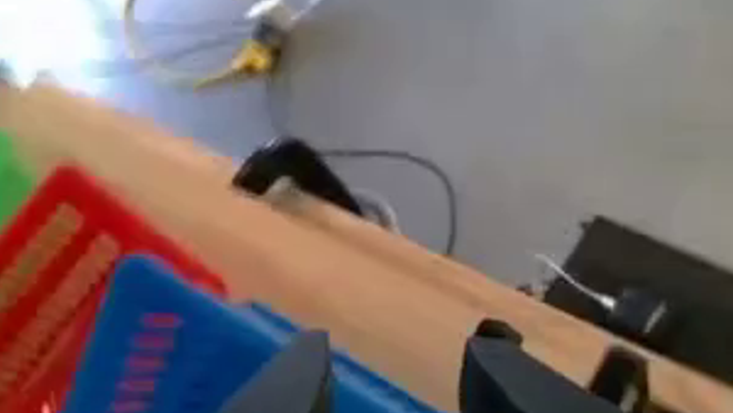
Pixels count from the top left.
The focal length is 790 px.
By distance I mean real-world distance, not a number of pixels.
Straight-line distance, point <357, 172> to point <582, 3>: 57 cm.
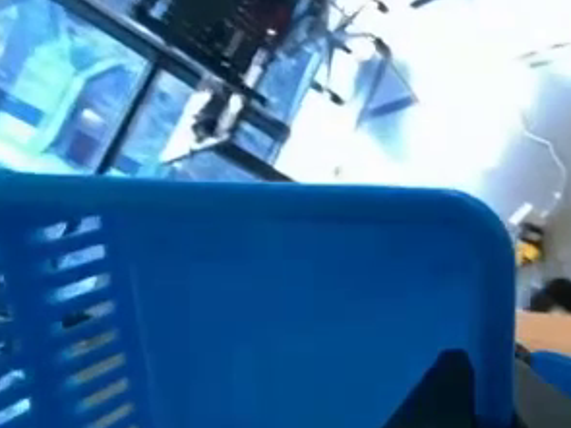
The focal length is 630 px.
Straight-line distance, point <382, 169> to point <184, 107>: 98 cm.
